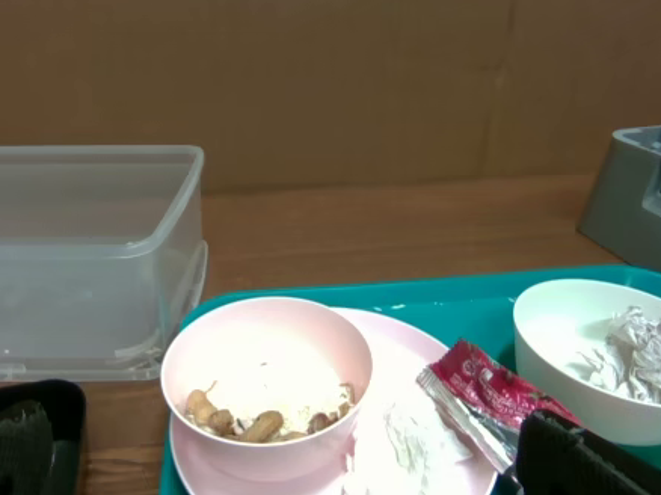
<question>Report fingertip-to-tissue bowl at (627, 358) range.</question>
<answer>The distance from the fingertips to the tissue bowl at (627, 358) is 30.4 cm.</answer>
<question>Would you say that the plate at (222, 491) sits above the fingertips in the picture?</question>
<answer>No.</answer>
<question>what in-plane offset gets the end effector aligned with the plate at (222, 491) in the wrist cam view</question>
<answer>For a straight-on approach to the plate at (222, 491), shift the end effector 3.2 cm to the left and 14.9 cm down.</answer>
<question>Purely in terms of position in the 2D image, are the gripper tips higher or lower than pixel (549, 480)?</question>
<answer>The gripper tips are higher in the 2D image.</answer>
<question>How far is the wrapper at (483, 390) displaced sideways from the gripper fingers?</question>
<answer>The lateral move that lines the hand up with the wrapper at (483, 390) is 10.4 cm to the right.</answer>
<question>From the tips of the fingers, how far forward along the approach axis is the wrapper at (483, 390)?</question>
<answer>Moving straight along its axis, the tool tip reaches the level of the wrapper at (483, 390) after 12.8 cm.</answer>
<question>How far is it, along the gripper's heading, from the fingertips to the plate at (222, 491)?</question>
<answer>Counting only the direction the gripper points, the plate at (222, 491) is ahead of the jaw tips by 10.2 cm.</answer>
